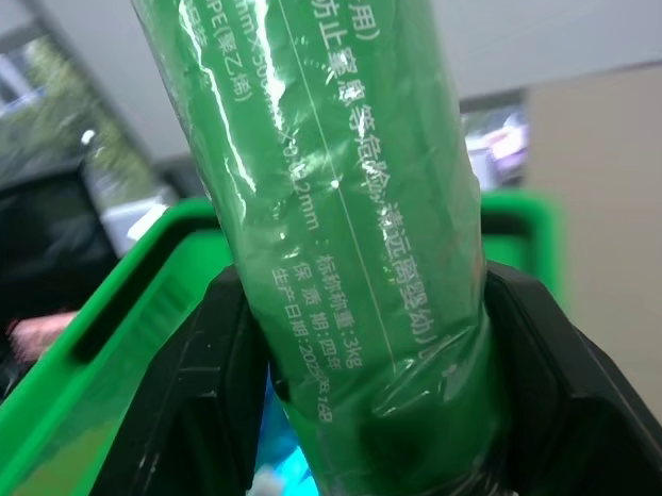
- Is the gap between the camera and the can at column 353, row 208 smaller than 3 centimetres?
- No
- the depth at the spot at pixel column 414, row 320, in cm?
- 6.1 centimetres
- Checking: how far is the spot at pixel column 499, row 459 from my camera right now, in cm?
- 6.9 centimetres
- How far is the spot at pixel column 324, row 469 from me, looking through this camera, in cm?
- 7.2 centimetres
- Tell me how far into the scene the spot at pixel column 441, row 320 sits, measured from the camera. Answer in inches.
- 2.5 inches
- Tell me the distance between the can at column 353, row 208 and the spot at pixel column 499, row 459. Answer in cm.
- 4.9 centimetres
